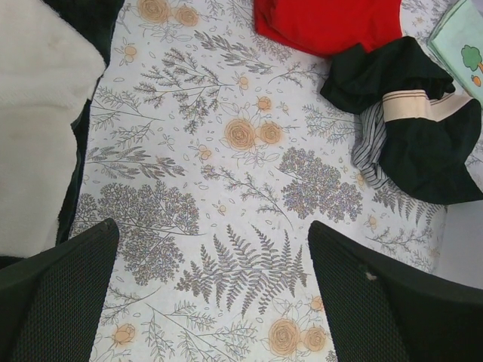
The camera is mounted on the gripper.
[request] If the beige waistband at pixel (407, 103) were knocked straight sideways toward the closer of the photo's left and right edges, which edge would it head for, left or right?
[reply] Right
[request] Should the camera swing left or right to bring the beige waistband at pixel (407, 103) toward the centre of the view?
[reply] Right
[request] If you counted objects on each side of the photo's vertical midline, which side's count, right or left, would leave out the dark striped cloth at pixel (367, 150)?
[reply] Left
